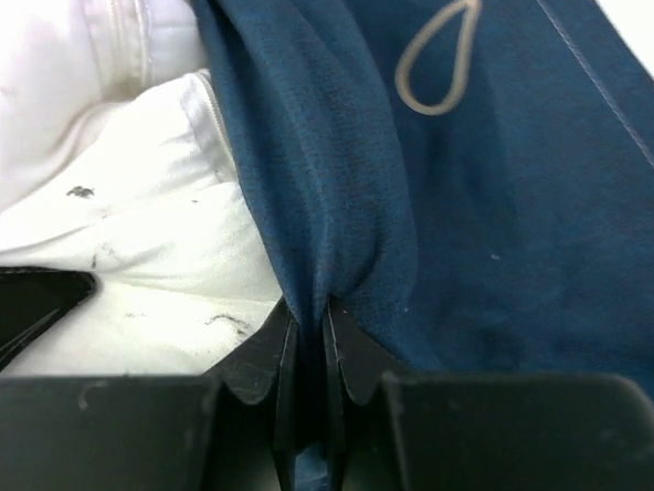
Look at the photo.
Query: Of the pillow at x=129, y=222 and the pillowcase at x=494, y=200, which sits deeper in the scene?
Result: the pillowcase
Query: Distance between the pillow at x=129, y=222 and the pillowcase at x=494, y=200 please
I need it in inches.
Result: around 5.8 in
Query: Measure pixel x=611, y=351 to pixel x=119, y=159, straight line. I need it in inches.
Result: around 7.8 in
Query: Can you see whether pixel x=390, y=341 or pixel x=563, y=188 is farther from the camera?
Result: pixel x=563, y=188
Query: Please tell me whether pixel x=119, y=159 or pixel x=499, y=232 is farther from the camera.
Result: pixel x=499, y=232
